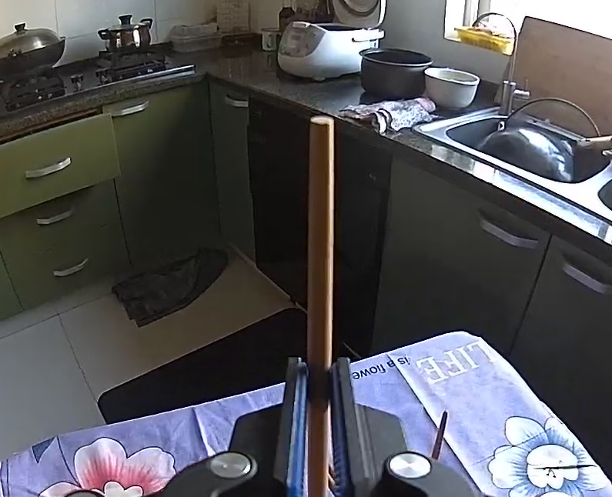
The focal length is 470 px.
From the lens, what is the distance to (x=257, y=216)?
5.298ft

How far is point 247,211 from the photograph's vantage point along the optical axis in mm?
1676

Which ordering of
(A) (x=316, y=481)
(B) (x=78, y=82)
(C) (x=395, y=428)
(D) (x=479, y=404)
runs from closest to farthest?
(C) (x=395, y=428) → (A) (x=316, y=481) → (D) (x=479, y=404) → (B) (x=78, y=82)

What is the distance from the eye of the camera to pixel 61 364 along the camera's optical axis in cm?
145.2

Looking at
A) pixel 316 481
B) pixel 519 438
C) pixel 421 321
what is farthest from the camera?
pixel 421 321

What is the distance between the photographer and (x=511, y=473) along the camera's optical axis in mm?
424

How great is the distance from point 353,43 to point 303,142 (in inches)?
14.85

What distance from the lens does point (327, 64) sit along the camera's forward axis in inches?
52.55

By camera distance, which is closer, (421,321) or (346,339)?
(421,321)

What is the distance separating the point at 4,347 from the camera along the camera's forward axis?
148.9 centimetres

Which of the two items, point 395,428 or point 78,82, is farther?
point 78,82

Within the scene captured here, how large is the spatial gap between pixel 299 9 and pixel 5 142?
1147 mm

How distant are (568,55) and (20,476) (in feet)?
4.721

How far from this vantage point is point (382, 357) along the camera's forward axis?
0.574 metres

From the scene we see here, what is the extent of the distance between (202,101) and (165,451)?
1.379 meters

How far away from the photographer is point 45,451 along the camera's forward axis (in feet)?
1.430

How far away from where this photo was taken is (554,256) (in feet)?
2.456

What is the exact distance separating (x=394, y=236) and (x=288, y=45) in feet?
2.363

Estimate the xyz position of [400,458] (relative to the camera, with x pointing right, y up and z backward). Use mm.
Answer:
(17, -38, -80)

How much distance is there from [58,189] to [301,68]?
0.838 m

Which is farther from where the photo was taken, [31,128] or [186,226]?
[186,226]

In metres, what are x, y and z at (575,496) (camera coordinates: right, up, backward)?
(0.283, -0.261, -0.390)

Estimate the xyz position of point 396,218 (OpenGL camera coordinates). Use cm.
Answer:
(20.7, 7.0, -106.5)
